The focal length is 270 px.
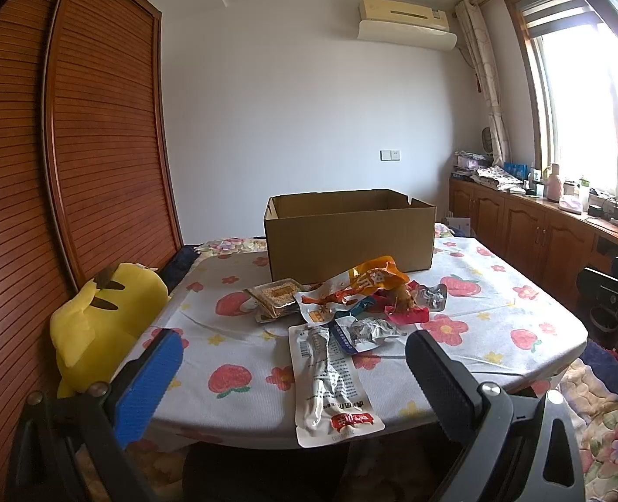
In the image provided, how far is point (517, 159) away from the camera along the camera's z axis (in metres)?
1.57

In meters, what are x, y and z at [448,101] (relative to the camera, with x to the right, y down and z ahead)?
(1.255, -1.323, 1.884)

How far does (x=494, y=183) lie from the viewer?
151.5cm

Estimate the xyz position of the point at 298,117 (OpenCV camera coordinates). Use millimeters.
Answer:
(-76, -1053, 1940)

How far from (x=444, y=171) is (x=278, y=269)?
2.21m

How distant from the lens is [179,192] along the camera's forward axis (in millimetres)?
2107

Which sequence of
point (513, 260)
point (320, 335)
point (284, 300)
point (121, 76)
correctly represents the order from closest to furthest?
point (320, 335) → point (284, 300) → point (121, 76) → point (513, 260)

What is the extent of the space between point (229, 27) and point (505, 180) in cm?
246.4

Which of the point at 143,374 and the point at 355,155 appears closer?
the point at 143,374

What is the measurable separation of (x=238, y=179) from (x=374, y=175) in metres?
1.12

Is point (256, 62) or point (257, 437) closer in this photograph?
point (257, 437)

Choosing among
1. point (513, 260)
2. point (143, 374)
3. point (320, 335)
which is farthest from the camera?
point (513, 260)

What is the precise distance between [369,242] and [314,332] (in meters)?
0.21

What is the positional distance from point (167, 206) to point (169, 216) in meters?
0.05

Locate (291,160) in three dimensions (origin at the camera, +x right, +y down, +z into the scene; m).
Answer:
(-0.134, -0.725, 2.064)

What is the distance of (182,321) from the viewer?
1.217ft

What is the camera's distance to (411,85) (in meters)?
1.84

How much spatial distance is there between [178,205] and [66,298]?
5.864ft

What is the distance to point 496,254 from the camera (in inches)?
62.76

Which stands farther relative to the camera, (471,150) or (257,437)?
(471,150)

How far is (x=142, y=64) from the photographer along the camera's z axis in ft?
2.63

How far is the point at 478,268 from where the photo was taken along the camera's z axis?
0.47m

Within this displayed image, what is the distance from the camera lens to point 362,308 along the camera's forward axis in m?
0.36
